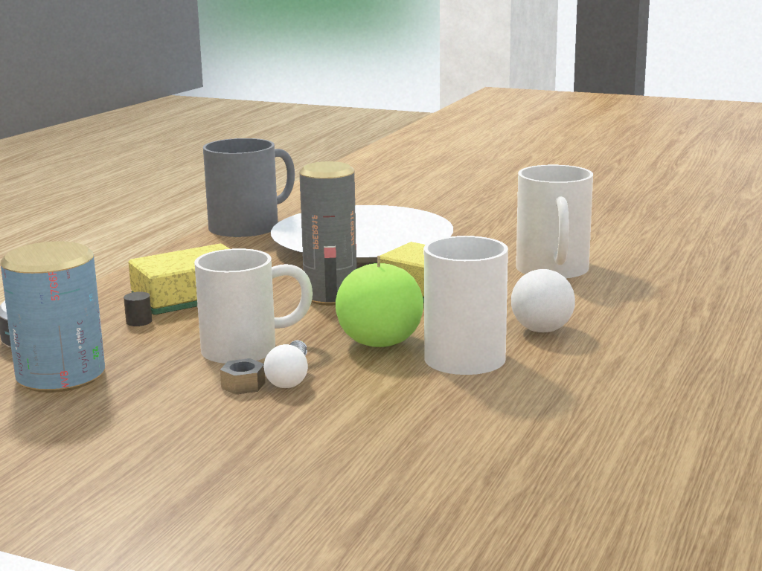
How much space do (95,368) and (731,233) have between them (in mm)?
760

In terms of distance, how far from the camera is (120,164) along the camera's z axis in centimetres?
497.8

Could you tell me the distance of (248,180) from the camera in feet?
4.441

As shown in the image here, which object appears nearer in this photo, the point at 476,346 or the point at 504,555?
the point at 504,555

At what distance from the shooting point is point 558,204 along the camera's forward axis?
1.168 m

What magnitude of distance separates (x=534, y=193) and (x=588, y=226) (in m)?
0.071

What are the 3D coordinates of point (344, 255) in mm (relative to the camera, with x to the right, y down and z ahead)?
(-36, -29, 1133)

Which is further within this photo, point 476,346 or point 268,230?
point 268,230

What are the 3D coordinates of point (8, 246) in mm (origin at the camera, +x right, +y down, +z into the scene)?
(-1236, -130, 3887)

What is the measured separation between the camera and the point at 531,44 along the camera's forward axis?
13.078ft

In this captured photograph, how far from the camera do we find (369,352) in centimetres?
103.4

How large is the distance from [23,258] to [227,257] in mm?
182

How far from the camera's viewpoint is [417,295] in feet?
3.368

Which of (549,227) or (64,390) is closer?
(64,390)

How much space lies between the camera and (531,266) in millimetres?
1220

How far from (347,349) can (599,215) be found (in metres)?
0.515

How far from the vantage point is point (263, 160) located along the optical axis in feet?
4.455
